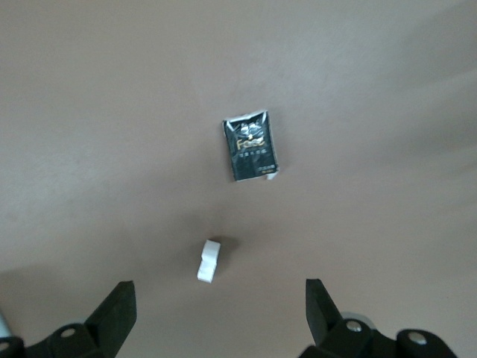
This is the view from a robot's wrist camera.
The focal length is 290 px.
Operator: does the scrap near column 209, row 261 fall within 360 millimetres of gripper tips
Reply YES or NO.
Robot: YES
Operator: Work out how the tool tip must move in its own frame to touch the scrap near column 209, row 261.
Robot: 24 millimetres to the left, then 60 millimetres down, then 180 millimetres forward
